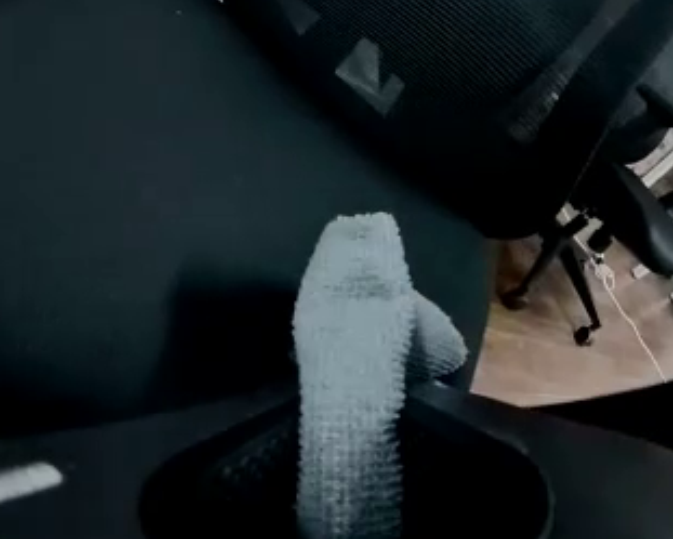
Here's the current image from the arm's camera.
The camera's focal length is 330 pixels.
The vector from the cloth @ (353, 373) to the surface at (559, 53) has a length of 260 mm.
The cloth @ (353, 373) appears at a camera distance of 84 mm.
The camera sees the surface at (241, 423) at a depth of 73 mm.
